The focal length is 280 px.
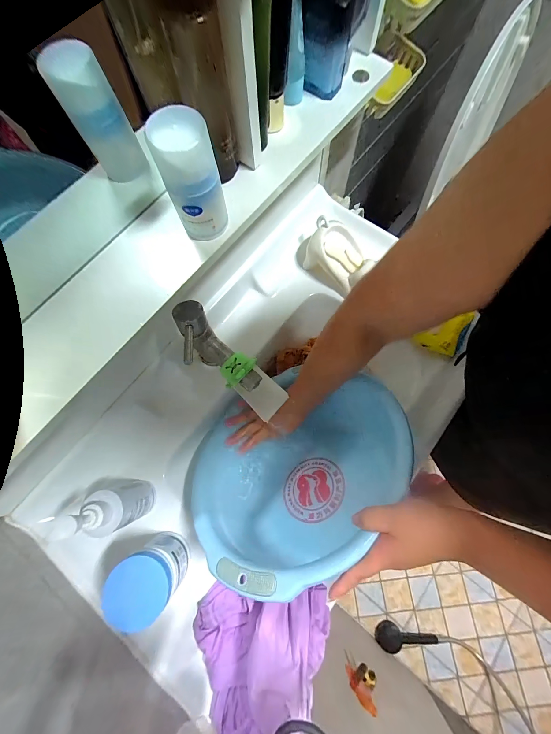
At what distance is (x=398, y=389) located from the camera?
51.6 cm

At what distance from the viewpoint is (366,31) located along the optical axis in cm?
31.5

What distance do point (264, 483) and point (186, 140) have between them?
1.699 ft

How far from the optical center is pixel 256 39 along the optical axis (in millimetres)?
222

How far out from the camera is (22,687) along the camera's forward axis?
0.28m

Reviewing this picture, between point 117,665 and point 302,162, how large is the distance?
662 mm

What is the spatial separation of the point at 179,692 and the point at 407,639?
1057mm

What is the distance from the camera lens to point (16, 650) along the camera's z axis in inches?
11.73

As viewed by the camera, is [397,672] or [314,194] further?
[397,672]

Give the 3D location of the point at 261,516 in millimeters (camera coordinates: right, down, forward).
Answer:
(-26, 272, 503)

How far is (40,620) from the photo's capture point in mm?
340

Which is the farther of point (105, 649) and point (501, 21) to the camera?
point (501, 21)

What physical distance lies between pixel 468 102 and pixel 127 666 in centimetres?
114.0

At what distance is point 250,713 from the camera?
354 mm

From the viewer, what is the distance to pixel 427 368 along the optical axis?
0.51 m

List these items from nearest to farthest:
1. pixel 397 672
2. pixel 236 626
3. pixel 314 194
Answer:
pixel 236 626
pixel 314 194
pixel 397 672

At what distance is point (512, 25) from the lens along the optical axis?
527 mm

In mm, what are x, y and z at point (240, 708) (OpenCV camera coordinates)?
(-46, 457, 370)

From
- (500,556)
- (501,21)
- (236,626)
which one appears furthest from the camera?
(501,21)

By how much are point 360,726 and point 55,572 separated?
0.74 meters

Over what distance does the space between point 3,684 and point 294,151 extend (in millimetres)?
617

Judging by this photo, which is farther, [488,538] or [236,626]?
[236,626]

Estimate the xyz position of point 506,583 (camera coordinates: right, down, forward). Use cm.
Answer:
(20.1, 18.8, 24.1)
